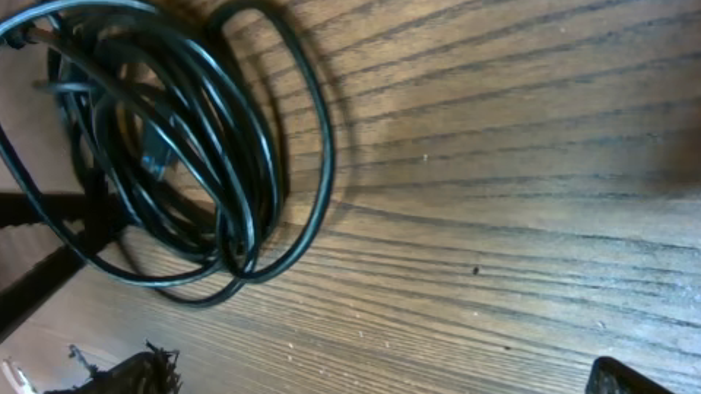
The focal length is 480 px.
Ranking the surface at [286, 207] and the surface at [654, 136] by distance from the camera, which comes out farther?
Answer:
Measured from the camera, the farther of the surface at [286, 207] and the surface at [654, 136] is the surface at [286, 207].
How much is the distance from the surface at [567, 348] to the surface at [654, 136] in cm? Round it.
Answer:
The straight-line distance between the surface at [567, 348] and the surface at [654, 136] is 7 centimeters.
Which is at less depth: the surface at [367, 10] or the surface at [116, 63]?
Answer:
In this photo, of the surface at [367, 10] and the surface at [116, 63], the one closer to the camera is the surface at [367, 10].
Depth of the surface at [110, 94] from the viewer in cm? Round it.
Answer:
The depth at the surface at [110, 94] is 19 centimeters.
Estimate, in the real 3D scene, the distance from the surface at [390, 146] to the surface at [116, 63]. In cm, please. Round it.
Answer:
Taking depth into account, the surface at [390, 146] and the surface at [116, 63] are 12 centimeters apart.
